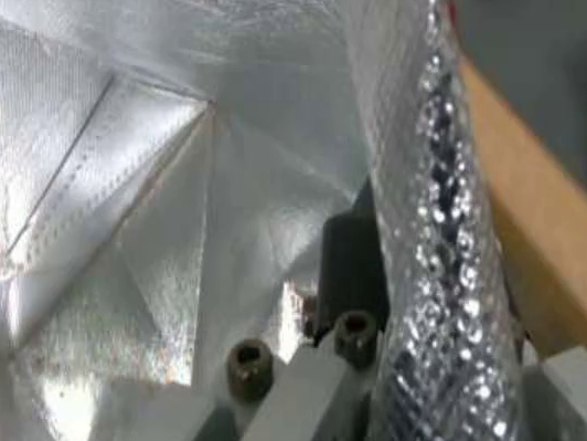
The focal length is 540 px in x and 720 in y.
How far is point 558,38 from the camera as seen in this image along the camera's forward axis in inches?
11.79

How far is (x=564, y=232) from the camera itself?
0.809ft

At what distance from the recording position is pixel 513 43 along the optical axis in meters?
0.30

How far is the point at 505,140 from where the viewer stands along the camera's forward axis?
274 mm

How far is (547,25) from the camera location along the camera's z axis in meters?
0.30

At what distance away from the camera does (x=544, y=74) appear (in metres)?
0.29

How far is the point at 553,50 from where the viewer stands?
0.30 m
